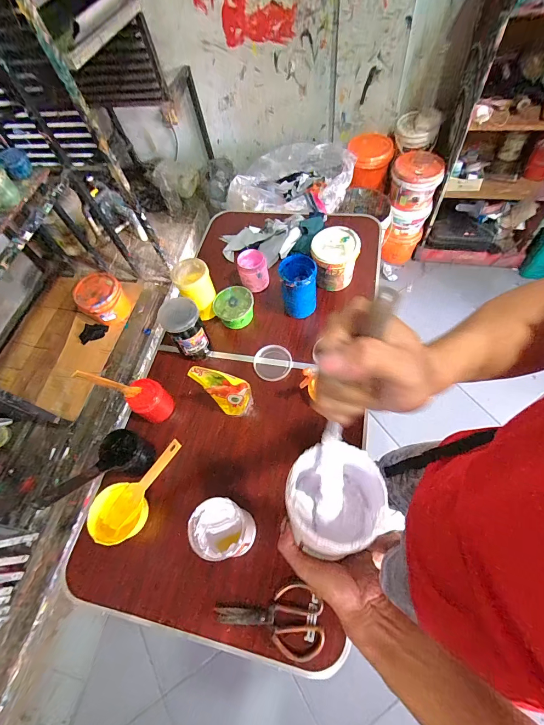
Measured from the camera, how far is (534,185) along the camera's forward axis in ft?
4.817

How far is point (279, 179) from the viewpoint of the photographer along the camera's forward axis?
1.698 metres

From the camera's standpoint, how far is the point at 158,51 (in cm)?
150.0

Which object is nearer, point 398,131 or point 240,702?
point 240,702

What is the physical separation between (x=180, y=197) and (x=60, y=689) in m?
2.374

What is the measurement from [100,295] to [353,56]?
159.0 cm

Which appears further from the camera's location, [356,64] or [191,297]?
[356,64]

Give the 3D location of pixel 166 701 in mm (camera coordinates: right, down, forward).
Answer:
(-355, 1142, 1095)

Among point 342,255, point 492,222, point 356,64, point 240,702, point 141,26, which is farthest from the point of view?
point 492,222

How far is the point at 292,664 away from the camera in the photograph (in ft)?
1.865

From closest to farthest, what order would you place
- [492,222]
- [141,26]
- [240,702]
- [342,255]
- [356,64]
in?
[342,255], [240,702], [141,26], [356,64], [492,222]

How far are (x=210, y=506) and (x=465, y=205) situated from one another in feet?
5.752

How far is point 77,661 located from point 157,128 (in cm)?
254.0

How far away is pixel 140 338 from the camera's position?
174.2 centimetres

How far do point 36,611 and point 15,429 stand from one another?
77.0 centimetres

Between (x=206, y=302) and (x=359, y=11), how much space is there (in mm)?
1384

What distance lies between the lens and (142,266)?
1.867 m

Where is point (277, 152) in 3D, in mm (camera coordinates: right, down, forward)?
(26, -1031, 1599)

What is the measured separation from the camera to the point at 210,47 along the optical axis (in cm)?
151.4

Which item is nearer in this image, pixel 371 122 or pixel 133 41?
pixel 133 41

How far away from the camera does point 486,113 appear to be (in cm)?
127.7

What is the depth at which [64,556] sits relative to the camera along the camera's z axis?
4.054 feet

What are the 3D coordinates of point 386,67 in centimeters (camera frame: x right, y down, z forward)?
(50.3, -129.0, 142.4)
